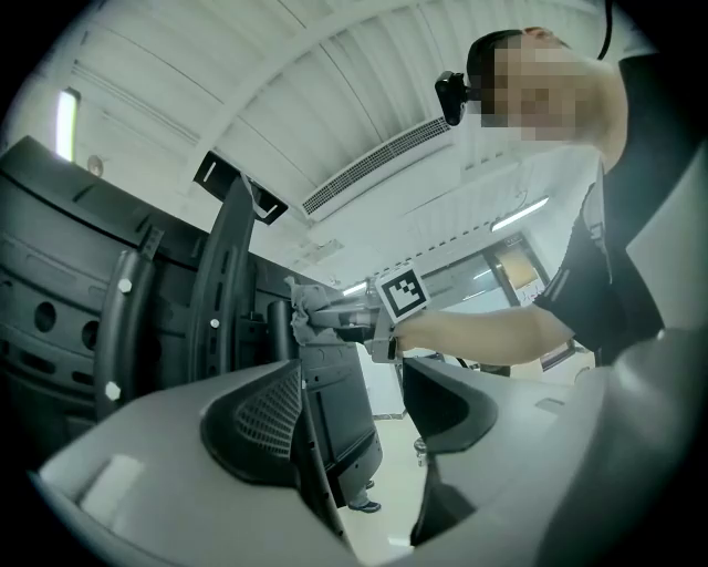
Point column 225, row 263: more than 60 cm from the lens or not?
no
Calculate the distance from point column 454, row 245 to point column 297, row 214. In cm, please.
298
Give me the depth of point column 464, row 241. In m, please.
2.96
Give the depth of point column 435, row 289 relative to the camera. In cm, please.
343
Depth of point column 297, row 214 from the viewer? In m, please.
1.79
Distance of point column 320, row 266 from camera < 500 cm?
yes
